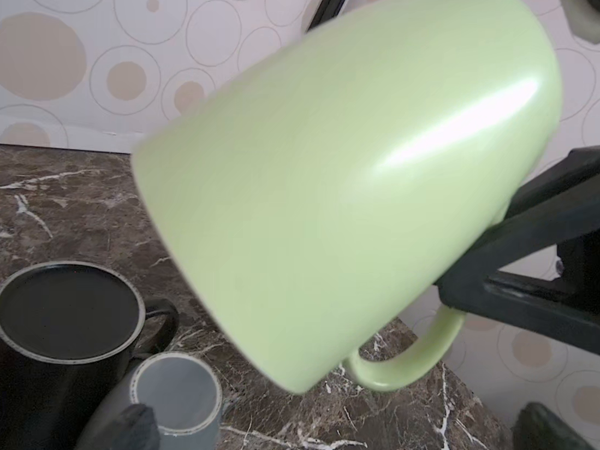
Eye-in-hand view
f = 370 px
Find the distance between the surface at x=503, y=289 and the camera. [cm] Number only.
12.2

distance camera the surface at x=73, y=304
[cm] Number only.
24.4

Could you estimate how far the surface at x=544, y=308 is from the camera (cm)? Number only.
11.6

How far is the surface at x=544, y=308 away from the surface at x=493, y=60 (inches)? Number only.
3.0

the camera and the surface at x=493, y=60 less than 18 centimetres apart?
Yes.

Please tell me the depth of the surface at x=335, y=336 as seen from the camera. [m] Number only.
0.103

